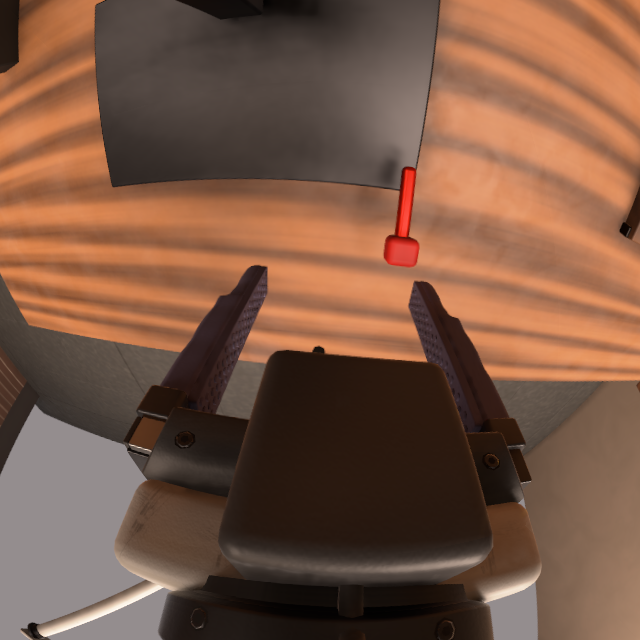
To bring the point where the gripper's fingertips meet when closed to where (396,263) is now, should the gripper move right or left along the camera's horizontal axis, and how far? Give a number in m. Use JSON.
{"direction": "right", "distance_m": 0.030}

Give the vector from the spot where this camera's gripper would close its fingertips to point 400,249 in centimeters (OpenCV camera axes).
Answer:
(3.1, -1.8, -1.5)

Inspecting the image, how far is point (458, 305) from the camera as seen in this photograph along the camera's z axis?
254mm

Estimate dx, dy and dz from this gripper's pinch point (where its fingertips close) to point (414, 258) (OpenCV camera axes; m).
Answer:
(0.039, -0.014, -0.013)

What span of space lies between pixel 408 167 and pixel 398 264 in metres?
0.054

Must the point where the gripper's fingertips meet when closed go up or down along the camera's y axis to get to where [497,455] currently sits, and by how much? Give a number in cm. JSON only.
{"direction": "down", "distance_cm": 5.0}

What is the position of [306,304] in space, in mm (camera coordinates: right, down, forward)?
(-12, -14, 268)

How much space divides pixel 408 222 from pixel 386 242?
0.055 ft

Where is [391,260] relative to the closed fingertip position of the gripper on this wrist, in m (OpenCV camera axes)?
(0.027, -0.013, -0.012)

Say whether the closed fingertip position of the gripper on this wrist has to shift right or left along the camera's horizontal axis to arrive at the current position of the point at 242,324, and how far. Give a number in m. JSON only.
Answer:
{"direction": "left", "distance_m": 0.043}

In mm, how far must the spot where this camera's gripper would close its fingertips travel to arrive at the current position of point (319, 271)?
80

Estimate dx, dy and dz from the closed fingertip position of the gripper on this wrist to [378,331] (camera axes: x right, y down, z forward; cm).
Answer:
(4.4, 3.0, 11.6)

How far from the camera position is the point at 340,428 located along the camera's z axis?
0.124 feet

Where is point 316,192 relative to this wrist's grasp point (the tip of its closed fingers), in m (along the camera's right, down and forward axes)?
(-0.014, -0.070, 0.032)

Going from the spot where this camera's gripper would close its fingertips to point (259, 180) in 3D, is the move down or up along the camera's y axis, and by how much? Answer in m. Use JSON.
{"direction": "up", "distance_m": 0.079}

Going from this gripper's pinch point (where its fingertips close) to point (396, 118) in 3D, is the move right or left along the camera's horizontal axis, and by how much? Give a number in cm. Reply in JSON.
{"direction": "right", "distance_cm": 3.3}

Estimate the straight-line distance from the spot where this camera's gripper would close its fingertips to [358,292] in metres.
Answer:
0.090

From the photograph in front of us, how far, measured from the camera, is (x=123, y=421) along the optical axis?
2.288 meters

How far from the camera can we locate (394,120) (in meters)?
0.146
